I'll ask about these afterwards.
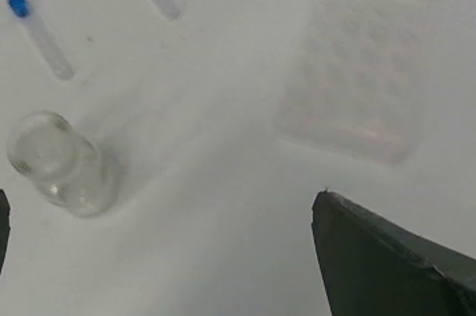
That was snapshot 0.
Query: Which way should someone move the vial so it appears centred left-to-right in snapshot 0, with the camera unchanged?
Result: right
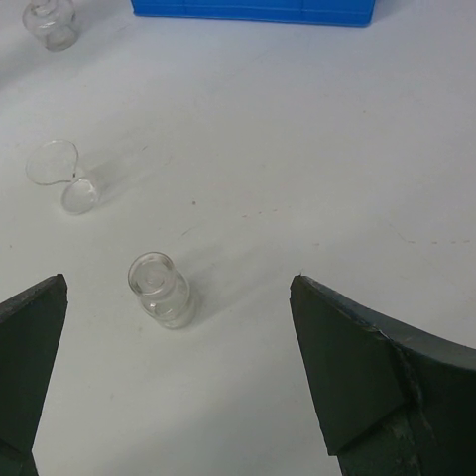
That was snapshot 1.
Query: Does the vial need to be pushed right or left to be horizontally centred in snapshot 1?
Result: right
